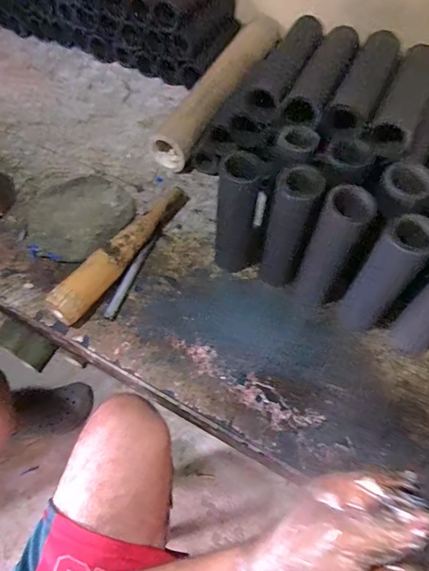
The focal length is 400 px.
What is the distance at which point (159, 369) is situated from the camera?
52.5 cm

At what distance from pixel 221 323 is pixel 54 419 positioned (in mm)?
667

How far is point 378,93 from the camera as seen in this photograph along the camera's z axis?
557 millimetres

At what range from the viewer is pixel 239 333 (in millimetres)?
562

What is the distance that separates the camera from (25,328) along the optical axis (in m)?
1.09

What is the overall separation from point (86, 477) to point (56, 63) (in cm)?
87.0

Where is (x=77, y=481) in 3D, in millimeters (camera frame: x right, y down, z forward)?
(-148, 212, 406)

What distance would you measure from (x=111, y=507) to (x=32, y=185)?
526 mm

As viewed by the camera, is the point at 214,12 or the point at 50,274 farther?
the point at 214,12

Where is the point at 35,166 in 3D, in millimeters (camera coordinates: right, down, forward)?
(-321, -209, 723)

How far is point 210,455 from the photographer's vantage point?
3.216ft

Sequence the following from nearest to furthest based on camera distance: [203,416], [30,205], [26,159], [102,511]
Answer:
[102,511], [203,416], [30,205], [26,159]

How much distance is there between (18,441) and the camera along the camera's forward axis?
963 millimetres

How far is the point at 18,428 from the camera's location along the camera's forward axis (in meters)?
0.96

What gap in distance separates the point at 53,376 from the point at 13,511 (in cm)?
33.9

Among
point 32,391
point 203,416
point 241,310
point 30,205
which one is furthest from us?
point 32,391

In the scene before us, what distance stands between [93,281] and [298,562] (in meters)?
0.42

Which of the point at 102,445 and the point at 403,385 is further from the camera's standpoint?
the point at 403,385

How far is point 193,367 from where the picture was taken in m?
0.53

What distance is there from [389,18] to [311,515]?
81.8cm

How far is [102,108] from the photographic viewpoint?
84.0 cm

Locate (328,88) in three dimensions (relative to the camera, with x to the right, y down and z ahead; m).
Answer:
(0.145, -0.251, 0.549)

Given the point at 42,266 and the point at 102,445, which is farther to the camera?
the point at 42,266
